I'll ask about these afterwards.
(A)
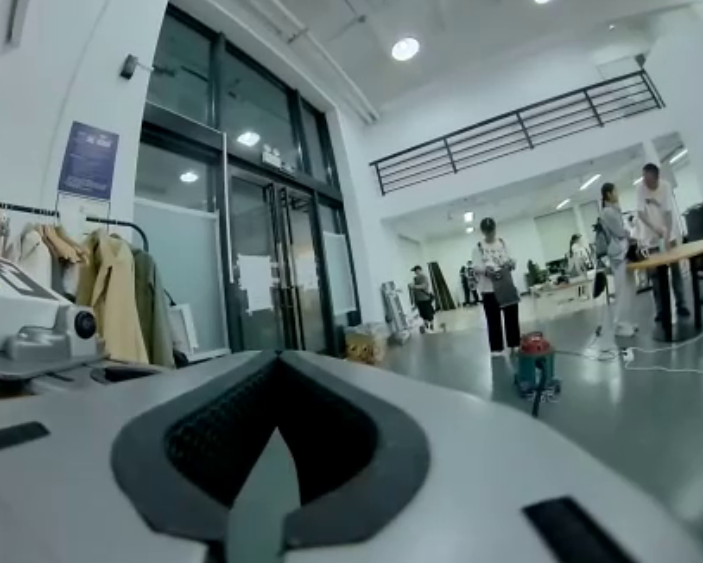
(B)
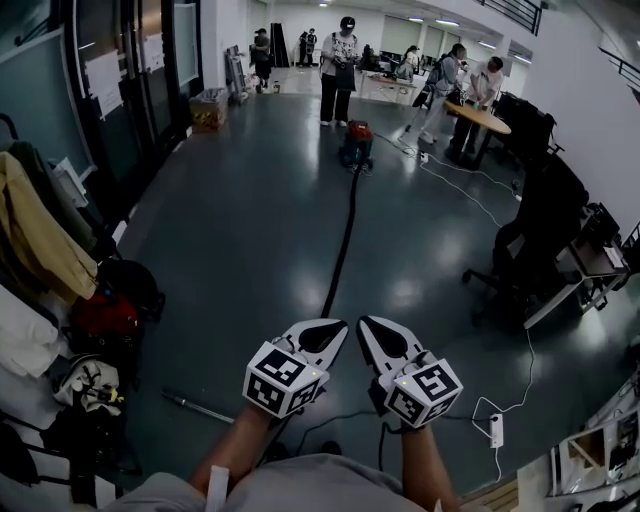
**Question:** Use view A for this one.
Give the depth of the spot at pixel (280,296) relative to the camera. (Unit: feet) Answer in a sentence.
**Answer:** The camera depth at the spot at pixel (280,296) is 9.2 feet.

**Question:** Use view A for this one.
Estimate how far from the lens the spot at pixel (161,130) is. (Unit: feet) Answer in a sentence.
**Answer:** The camera is separated from the spot at pixel (161,130) by 4.9 feet.

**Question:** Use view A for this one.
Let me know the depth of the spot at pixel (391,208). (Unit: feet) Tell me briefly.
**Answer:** The depth of the spot at pixel (391,208) is 17.8 feet.

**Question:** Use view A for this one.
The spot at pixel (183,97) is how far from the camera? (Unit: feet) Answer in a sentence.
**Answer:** The z-distance from the camera to the spot at pixel (183,97) is 6.0 feet.

